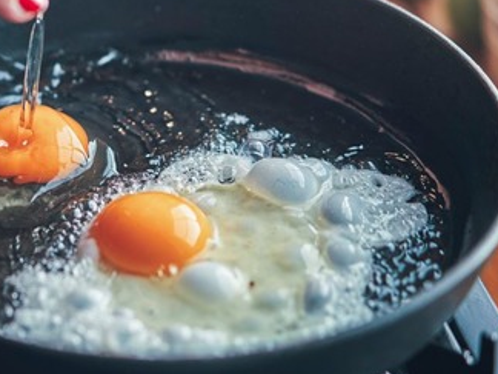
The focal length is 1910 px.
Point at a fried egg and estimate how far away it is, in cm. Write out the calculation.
Pixel: (217, 259)
Edge pixels: (8, 314), (426, 210)
Apparent size = sqrt((426 - 8)^2 + (314 - 210)^2) = 431 px
Physical size: about 16.6 cm
Depth = focal length * physical size / apparent size = 1910 * 16.6 / 431 = 73.6 cm
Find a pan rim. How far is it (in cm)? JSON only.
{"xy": [258, 354], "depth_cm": 64.3}
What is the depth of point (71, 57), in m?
0.85
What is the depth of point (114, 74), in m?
0.84
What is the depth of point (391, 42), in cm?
79.8
